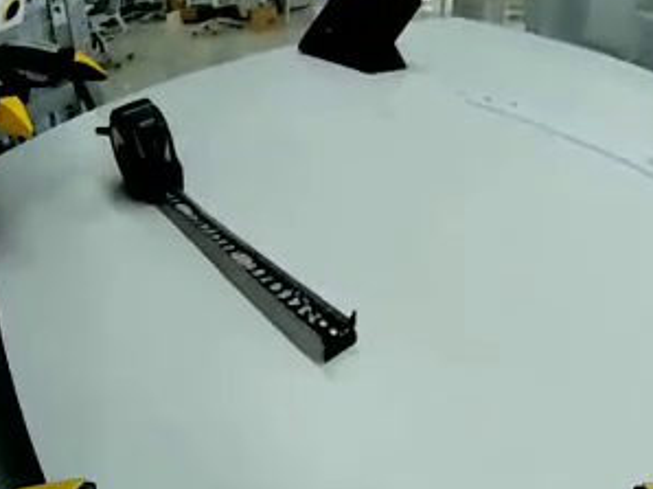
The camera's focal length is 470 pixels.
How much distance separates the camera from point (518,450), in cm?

Around 19.8 centimeters.

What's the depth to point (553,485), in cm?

It's roughly 18.0 centimeters from the lens.

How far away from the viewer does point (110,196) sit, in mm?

About 419 millimeters.

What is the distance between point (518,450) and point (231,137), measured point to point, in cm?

They're about 41.7 centimeters apart.

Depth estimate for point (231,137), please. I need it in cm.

Maybe 49.2 centimeters.

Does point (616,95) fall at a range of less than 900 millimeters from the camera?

yep

